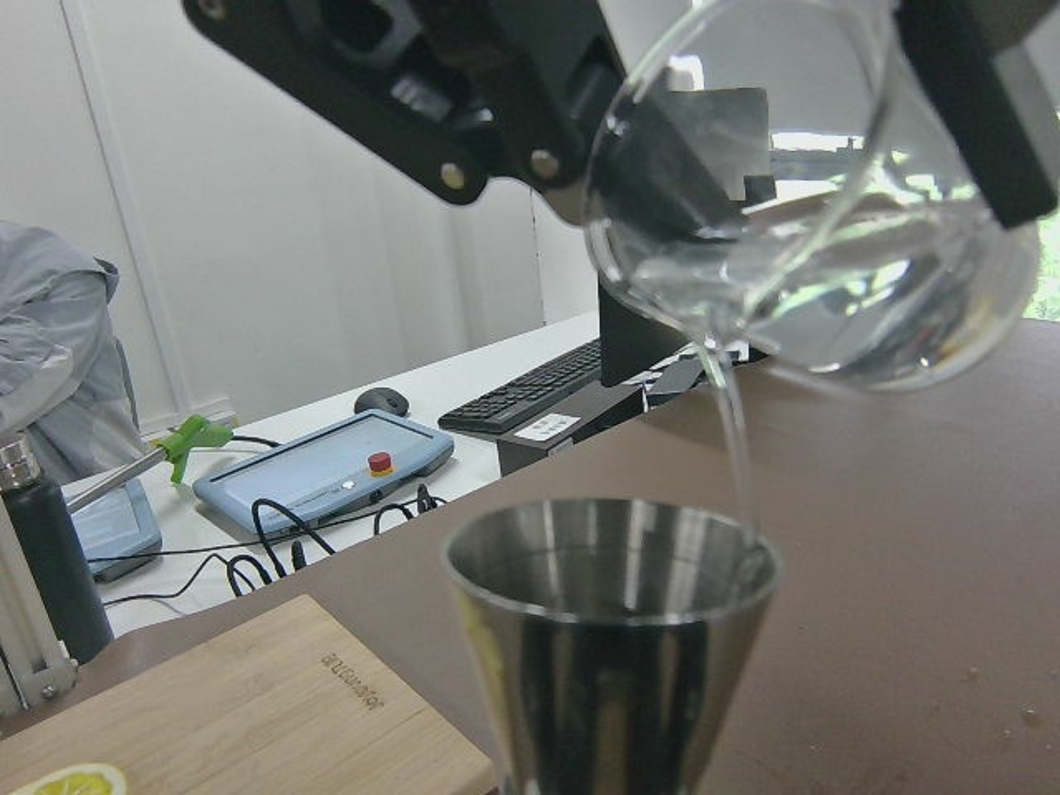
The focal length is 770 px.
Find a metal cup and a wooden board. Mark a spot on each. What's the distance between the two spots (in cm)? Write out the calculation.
Metal cup: at (605, 641), depth ≈ 8.5 cm
Wooden board: at (282, 704), depth ≈ 47.5 cm
Gap in the image plane ≈ 22.8 cm
Depth gap = 47.5 − 8.5 = 39.0 cm
Total distance = √(gap in the image plane² + depth gap²) = √(22.8² + 39.0²) = 45.2 cm
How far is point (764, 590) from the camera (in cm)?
10.0
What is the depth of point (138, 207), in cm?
226.0
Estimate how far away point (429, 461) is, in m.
1.019
